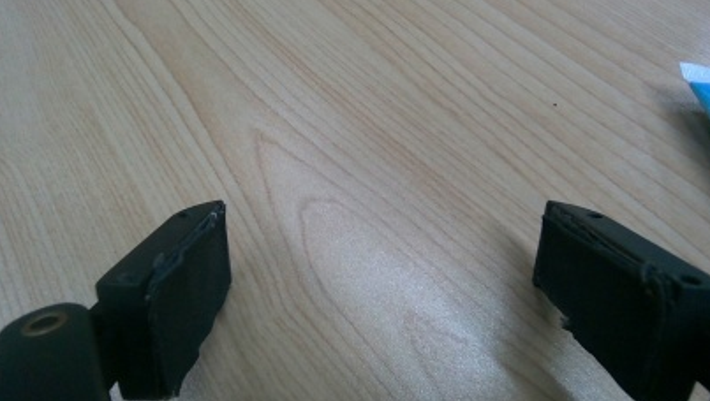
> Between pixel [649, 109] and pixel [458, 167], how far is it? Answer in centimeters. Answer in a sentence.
The direct distance between pixel [458, 167] and pixel [649, 109] works out to 7.2 centimeters.
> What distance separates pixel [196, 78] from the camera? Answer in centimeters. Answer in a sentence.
Relative to the camera, pixel [196, 78] sits at a depth of 13.7 centimeters.
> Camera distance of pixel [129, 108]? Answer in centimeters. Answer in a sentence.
Pixel [129, 108] sits 13.1 centimeters from the camera.
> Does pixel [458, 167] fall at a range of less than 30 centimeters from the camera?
Yep.
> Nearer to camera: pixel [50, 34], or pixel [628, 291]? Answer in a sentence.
Comparing pixel [50, 34] with pixel [628, 291], the nearer to the camera is pixel [628, 291].
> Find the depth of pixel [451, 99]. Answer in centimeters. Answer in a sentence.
In this image, the depth of pixel [451, 99] is roughly 13.3 centimeters.
